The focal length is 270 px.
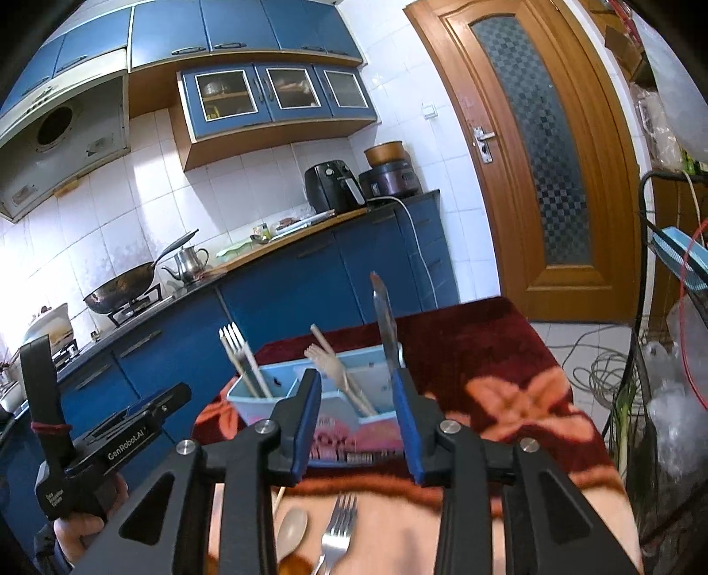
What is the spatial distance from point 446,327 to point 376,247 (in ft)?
2.447

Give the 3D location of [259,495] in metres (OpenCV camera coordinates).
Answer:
(-0.023, 0.046, 0.052)

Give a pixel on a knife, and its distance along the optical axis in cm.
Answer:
(384, 319), 24.3 cm

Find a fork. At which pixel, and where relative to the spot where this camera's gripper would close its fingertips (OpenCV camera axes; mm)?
(336, 527), offset (-17, 160, 54)

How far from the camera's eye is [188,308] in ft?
2.199

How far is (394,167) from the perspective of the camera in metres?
1.280

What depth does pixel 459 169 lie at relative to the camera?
1241 millimetres

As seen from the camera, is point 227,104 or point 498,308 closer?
point 498,308

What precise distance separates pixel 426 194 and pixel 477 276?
0.570 meters

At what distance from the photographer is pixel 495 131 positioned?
3.043 ft

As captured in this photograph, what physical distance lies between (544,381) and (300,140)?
5.322 ft

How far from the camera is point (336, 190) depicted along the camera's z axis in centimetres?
119.6

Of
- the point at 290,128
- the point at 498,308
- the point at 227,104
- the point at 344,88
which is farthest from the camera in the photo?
the point at 344,88

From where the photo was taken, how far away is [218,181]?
3.677 feet

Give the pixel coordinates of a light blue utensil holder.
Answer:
(328, 398)

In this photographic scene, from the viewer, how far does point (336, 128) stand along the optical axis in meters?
1.330

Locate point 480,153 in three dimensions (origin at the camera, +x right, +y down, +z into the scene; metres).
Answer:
(0.591, -0.723, 1.028)

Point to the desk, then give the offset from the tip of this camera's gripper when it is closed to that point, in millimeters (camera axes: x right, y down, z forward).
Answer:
(500,354), offset (202, 30, 206)

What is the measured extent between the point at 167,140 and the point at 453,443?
1.526 m

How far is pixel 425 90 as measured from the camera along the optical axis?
1.089m

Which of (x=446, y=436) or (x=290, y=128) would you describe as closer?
(x=446, y=436)
